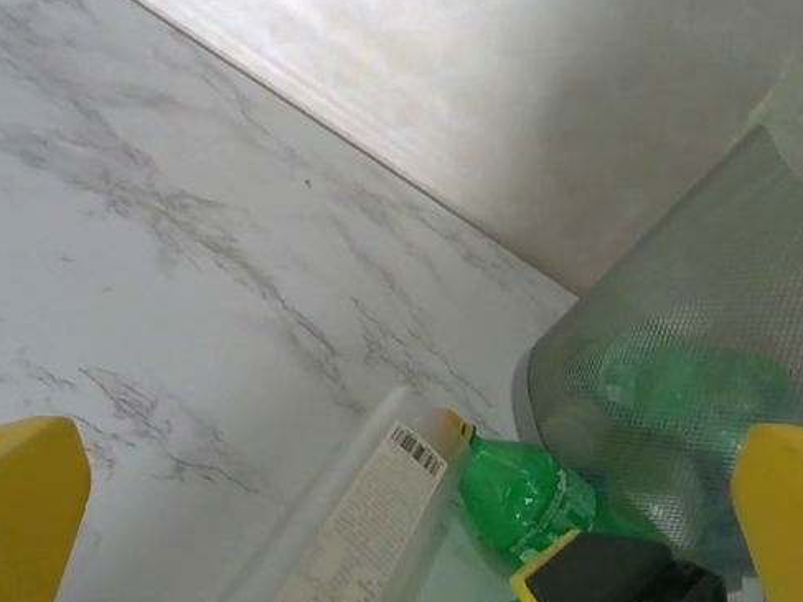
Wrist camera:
Question: Is the barcode label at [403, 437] at a distance of more than 12 cm from the gripper's fingertips, in a straight line? Return a boolean.
Answer: True

Question: Measured directly from the gripper's fingertips, is the frosted pale plastic bottle more than 10 cm away? Return a boolean.
Answer: True

